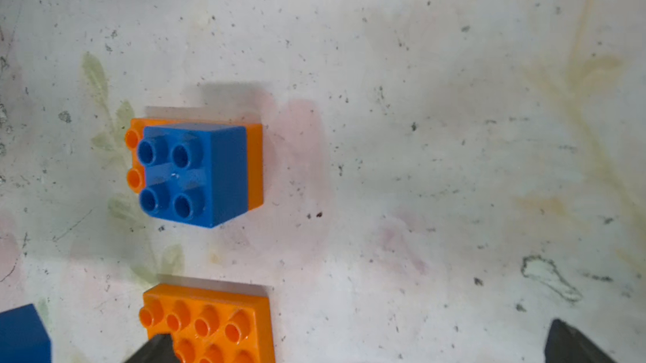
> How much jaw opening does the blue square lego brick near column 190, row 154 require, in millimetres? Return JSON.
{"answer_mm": 37}
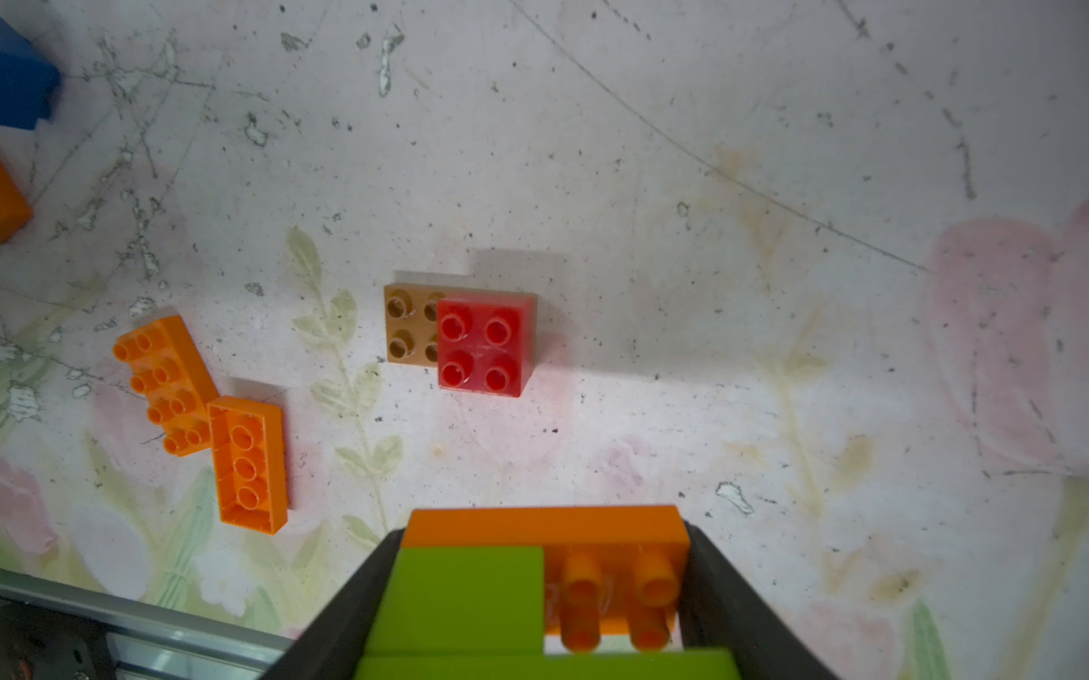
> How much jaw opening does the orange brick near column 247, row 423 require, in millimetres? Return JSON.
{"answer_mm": 36}
